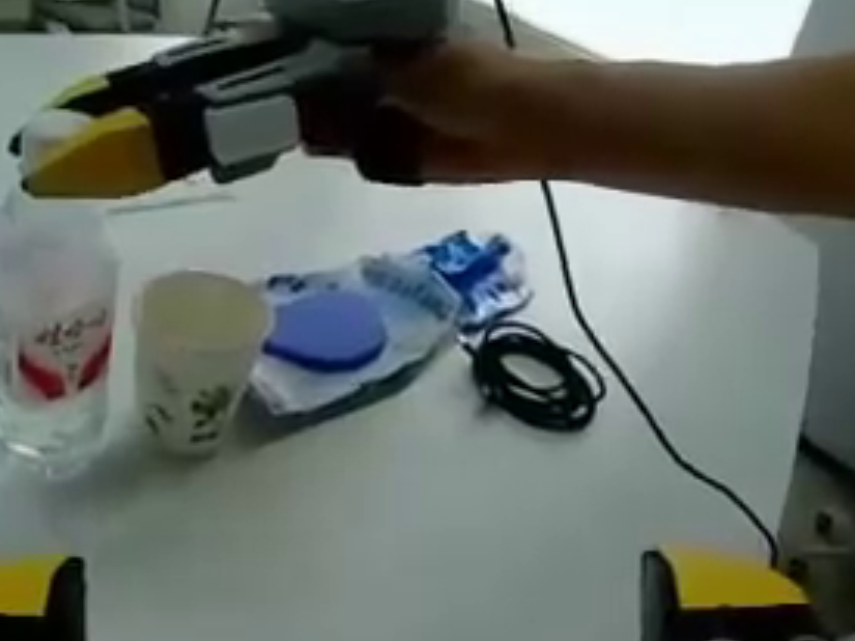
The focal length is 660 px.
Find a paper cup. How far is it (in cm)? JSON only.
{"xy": [203, 325], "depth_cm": 32.0}
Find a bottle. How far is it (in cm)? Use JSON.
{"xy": [45, 247], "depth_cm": 23.1}
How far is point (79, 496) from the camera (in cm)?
28.5
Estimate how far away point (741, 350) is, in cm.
70.1
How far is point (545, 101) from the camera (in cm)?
25.5
